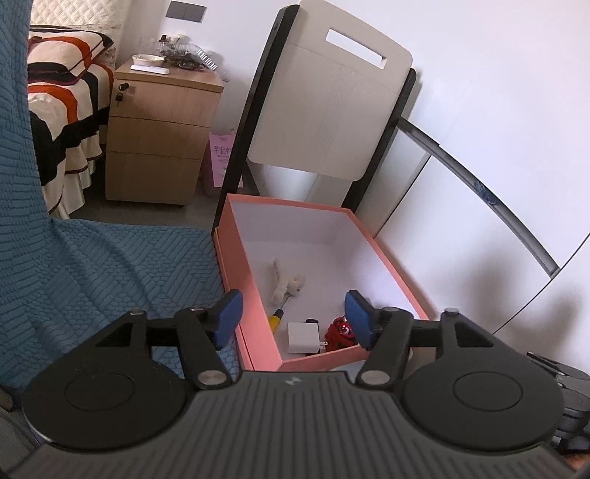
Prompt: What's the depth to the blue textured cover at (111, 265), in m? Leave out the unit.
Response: 0.414

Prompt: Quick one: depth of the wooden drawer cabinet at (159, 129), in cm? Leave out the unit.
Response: 87.9

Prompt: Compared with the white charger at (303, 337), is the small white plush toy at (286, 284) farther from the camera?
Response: Yes.

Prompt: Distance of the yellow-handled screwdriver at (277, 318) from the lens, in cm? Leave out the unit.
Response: 46.0

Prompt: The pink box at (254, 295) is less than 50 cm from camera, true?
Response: Yes.

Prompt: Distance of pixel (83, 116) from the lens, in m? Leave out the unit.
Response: 0.620

